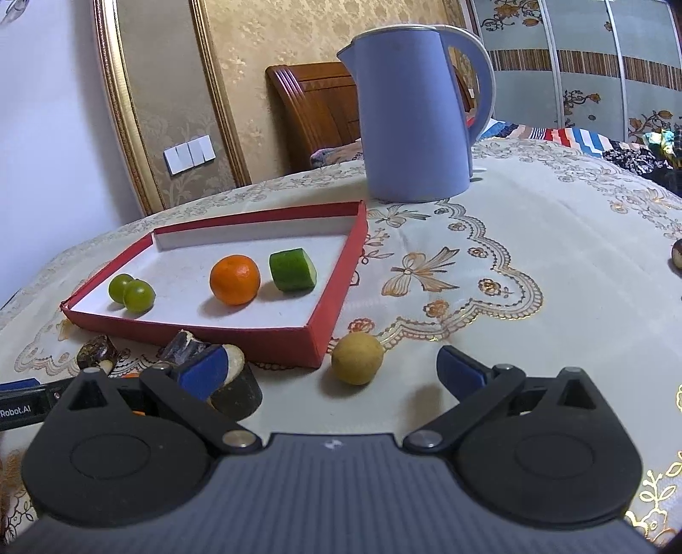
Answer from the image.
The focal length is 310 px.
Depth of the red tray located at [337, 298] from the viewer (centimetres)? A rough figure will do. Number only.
22
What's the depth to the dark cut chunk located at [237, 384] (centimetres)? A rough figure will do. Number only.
15
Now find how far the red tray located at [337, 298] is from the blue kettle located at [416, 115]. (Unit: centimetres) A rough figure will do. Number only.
26
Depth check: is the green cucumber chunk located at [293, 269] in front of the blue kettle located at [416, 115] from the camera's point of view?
yes
